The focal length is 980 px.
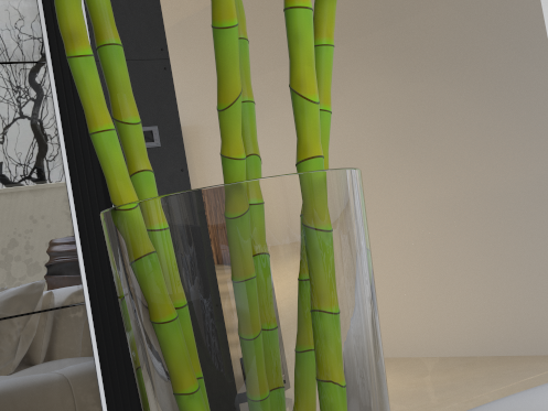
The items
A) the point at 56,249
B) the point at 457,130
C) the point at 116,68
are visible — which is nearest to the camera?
the point at 116,68

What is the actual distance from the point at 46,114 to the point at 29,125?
0.23 ft

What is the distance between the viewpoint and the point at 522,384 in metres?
4.85

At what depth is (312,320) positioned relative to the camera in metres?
0.67

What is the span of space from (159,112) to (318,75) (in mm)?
2584

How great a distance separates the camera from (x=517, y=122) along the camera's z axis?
5.56m

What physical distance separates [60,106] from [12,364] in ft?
2.69

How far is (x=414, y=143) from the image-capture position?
6251mm

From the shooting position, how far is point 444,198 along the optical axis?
6.09 metres

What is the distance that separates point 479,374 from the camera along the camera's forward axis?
5.37 metres

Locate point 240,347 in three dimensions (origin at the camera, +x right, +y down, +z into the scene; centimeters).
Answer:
(-2, 10, 66)

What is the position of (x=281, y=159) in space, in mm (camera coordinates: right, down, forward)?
(60, -351, 7397)

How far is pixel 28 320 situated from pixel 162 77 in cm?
95

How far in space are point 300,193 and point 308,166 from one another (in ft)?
0.14

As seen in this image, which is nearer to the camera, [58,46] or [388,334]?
[58,46]

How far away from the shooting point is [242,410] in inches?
26.0

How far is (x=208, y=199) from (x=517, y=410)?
1.45 meters

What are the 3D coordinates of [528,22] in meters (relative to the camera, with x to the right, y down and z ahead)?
(1.43, -1.03, 5.42)

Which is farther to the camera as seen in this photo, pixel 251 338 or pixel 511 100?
pixel 511 100

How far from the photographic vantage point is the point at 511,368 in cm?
536

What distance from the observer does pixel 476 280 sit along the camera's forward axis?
5.95 metres

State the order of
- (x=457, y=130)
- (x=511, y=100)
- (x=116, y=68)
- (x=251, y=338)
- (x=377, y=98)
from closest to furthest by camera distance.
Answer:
1. (x=251, y=338)
2. (x=116, y=68)
3. (x=511, y=100)
4. (x=457, y=130)
5. (x=377, y=98)

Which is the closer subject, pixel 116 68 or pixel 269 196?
pixel 269 196
